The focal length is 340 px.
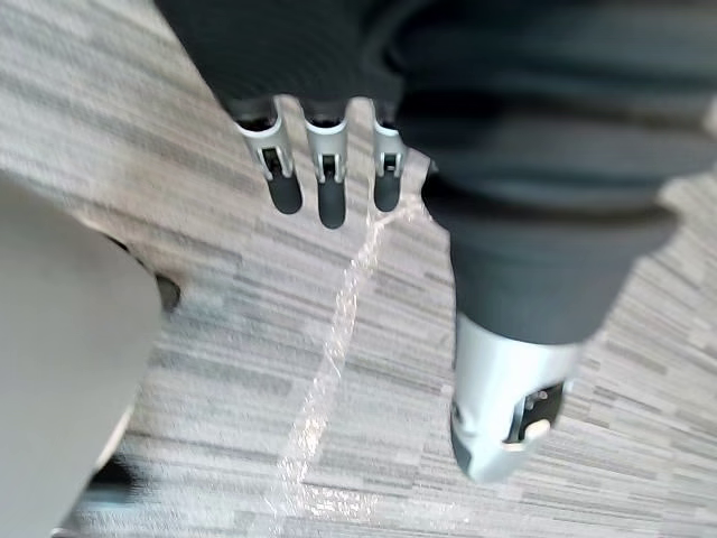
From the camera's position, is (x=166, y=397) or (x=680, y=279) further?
(x=680, y=279)

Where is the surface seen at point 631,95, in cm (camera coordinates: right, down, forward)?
(3.8, -2.6, 4.9)

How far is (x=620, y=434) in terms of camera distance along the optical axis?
3.062 feet

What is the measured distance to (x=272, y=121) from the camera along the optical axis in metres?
0.121

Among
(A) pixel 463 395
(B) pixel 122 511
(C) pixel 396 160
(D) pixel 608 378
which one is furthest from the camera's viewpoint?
(D) pixel 608 378

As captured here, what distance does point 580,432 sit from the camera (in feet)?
2.843

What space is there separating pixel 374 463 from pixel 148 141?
65.0 centimetres

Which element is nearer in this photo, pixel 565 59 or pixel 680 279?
pixel 565 59

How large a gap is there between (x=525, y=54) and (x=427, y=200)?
32mm

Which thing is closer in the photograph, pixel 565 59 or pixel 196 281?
pixel 565 59

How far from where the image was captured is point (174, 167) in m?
0.495

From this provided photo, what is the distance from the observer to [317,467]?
1.977ft

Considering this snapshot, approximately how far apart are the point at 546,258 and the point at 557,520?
3.510 ft

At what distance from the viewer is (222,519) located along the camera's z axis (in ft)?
1.811

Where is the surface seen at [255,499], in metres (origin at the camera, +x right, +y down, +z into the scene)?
(-0.185, 0.369, 0.568)

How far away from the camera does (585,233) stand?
0.200 ft

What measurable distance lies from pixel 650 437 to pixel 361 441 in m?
0.933

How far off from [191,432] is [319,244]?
14.01 inches

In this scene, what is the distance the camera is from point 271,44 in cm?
6.1

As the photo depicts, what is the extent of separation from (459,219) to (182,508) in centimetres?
66.7

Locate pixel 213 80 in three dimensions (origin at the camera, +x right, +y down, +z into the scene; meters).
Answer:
(-0.033, -0.043, 0.075)

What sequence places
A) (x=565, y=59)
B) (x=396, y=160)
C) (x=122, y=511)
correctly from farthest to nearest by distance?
(x=122, y=511), (x=396, y=160), (x=565, y=59)

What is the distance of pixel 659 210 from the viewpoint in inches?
2.41
